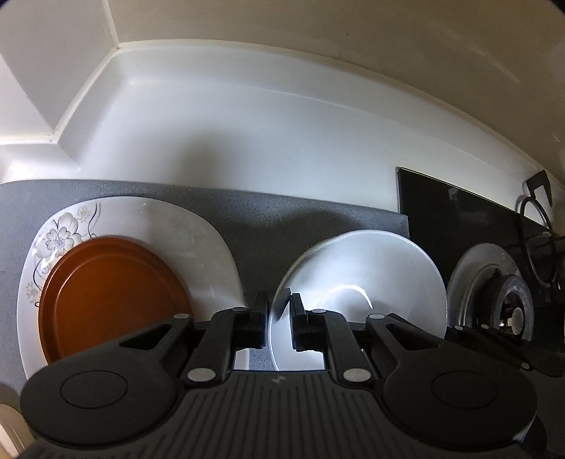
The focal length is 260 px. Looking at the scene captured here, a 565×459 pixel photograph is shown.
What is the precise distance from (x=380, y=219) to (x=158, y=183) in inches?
8.39

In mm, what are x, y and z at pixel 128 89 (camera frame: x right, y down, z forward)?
(-189, -190, 260)

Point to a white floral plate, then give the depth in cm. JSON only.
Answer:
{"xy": [170, 230], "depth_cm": 18.7}

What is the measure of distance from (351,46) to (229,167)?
18.9cm

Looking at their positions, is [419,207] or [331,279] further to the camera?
[419,207]

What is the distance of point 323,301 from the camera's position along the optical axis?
182 millimetres

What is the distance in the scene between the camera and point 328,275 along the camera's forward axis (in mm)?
178

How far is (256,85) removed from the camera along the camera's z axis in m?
0.277

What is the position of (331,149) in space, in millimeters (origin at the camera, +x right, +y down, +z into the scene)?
(58, -95, 268)

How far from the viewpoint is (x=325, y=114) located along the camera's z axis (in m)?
0.281

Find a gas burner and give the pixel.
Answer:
(509,304)

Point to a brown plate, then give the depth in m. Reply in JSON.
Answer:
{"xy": [113, 293], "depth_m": 0.184}

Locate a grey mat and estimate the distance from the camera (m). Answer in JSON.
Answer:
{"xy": [283, 219], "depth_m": 0.230}

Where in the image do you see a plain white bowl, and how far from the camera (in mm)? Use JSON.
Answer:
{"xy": [371, 282], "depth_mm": 181}

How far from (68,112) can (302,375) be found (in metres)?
0.304

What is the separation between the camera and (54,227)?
0.171 m

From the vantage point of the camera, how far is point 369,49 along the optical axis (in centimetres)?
22.1

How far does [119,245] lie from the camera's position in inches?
7.20

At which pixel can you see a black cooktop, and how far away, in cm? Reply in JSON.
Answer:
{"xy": [459, 212], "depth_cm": 27.2}

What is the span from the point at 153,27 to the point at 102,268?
0.872 feet

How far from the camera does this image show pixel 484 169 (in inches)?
12.10

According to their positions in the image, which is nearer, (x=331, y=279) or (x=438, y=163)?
(x=331, y=279)

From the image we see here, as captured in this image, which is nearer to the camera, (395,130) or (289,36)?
(289,36)
